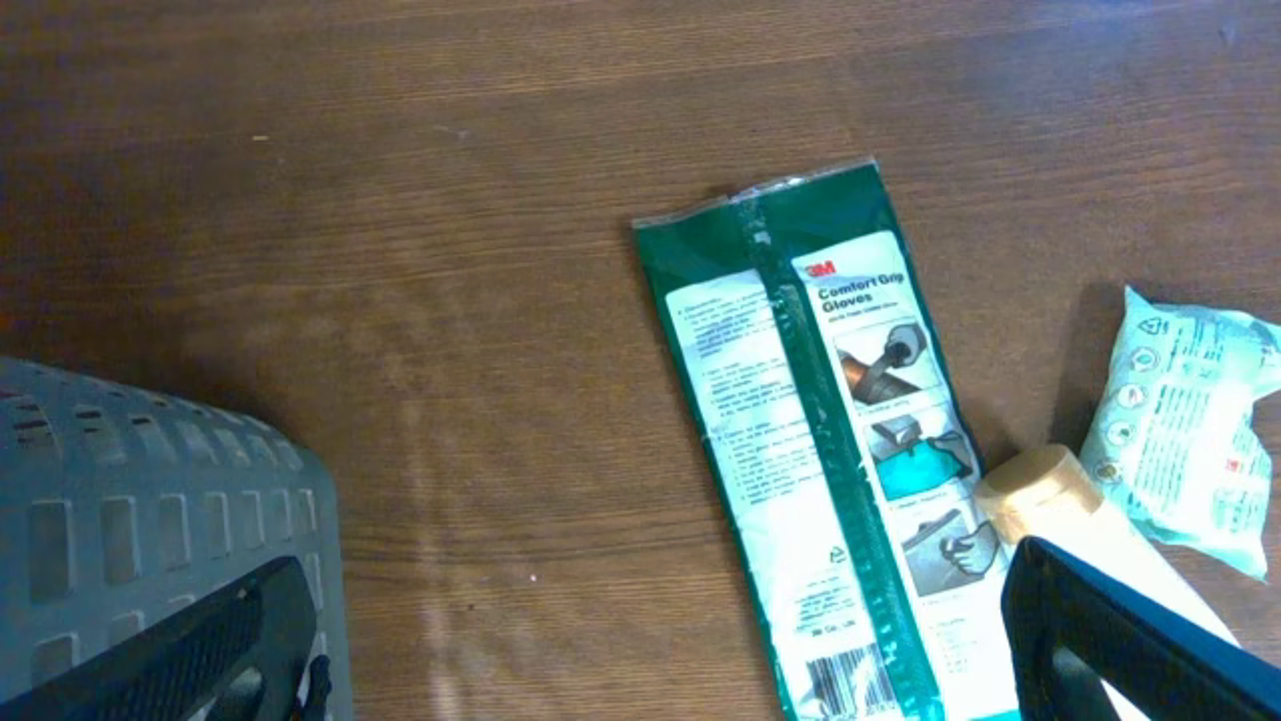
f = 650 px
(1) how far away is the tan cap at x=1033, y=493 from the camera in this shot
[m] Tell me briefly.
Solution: The depth of the tan cap at x=1033, y=493 is 0.294 m.
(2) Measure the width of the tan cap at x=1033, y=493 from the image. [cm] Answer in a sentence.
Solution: The true width of the tan cap at x=1033, y=493 is 4.5 cm.
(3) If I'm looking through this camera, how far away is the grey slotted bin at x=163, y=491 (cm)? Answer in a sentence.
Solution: The camera is separated from the grey slotted bin at x=163, y=491 by 21.6 cm.
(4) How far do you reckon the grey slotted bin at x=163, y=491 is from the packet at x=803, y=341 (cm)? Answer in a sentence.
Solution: The straight-line distance between the grey slotted bin at x=163, y=491 and the packet at x=803, y=341 is 27.9 cm.
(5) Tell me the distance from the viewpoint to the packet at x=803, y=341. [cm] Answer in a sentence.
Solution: From where the picture was taken, the packet at x=803, y=341 is about 33.9 cm away.
